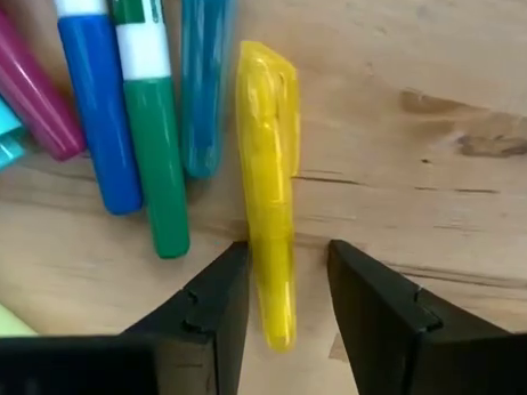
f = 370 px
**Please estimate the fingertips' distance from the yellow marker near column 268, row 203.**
2.3 cm

